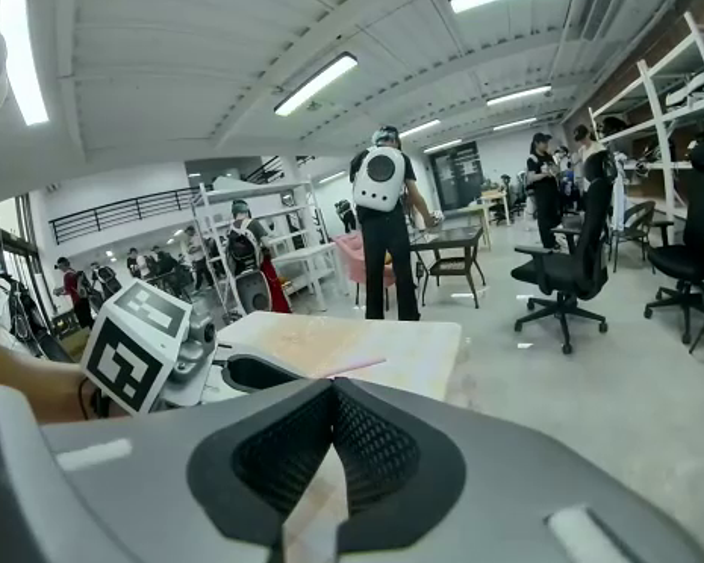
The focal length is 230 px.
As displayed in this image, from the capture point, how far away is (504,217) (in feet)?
17.200

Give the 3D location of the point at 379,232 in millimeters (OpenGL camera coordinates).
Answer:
(204, 363, -1668)

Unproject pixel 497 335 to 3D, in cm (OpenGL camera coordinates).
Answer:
(109.3, -41.0, -157.2)

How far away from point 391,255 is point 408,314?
0.505 metres

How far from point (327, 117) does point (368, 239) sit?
11.071 feet

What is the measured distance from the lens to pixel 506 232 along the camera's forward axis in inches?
168.28

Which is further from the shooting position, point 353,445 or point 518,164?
point 518,164

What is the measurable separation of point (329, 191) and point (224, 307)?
3427 mm

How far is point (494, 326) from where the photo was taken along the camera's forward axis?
1688 mm

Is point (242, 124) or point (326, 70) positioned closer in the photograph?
point (326, 70)

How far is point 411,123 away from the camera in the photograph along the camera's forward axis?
189.25 inches

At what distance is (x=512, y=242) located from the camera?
3.493 m

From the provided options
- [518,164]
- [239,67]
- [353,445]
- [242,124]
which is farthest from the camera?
[518,164]

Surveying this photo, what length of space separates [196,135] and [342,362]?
4023 millimetres

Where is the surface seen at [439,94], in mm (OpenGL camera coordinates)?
(1762, 3577, -3536)

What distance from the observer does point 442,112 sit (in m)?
4.339

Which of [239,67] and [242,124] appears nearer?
[239,67]

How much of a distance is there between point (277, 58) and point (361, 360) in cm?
294.2

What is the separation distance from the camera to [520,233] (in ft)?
12.753

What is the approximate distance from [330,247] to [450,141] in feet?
14.538

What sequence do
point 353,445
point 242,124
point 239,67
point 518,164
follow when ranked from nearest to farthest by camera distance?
point 353,445, point 239,67, point 242,124, point 518,164

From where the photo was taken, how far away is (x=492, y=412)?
3.370 feet

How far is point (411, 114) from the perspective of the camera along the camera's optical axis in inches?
169.55
